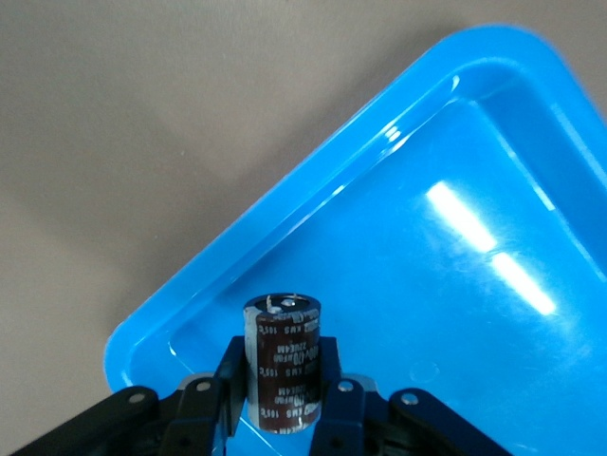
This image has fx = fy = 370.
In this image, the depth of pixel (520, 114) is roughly 16.2 cm.
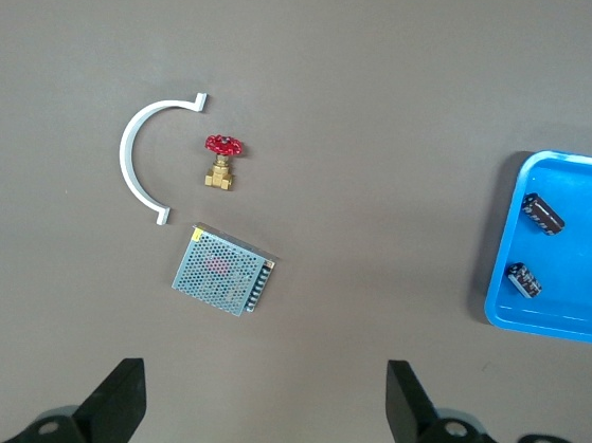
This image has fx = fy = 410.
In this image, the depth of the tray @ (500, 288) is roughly 62.3 cm.
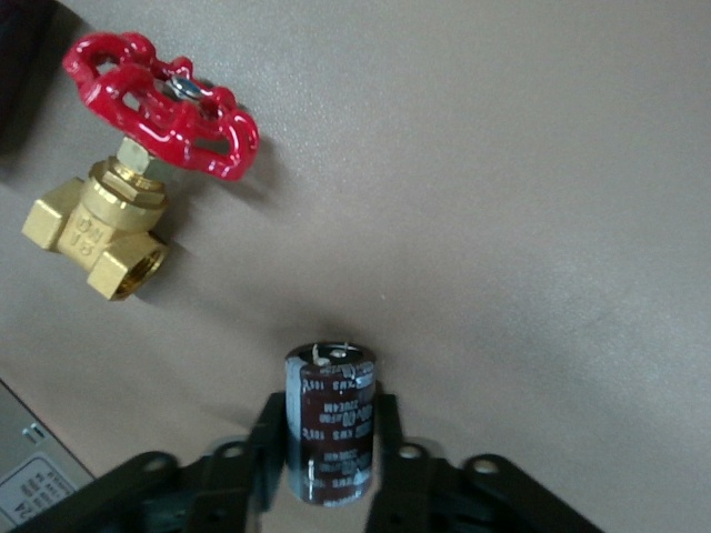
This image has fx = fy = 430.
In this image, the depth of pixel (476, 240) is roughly 15.2 cm.
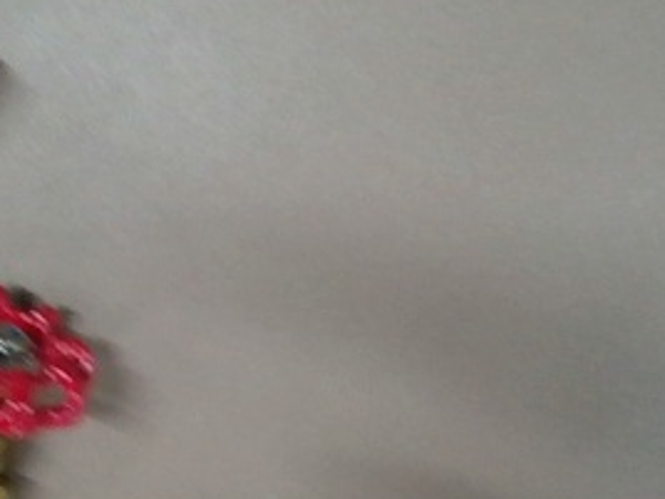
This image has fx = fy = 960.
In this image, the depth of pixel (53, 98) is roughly 26.8 cm.
